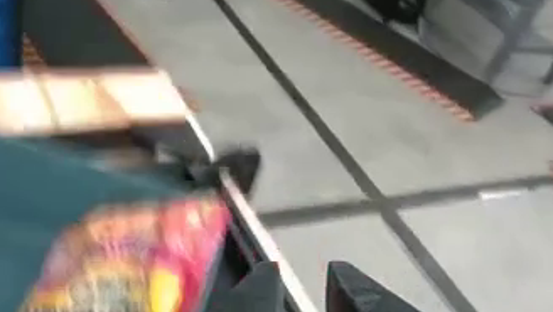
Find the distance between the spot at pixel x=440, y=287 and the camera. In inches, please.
67.4 in
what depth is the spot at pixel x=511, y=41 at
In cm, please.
287.7 cm
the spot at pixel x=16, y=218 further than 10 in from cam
Yes
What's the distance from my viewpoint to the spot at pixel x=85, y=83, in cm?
59.4 cm
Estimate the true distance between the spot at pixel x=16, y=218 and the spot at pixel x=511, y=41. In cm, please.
290.9 cm
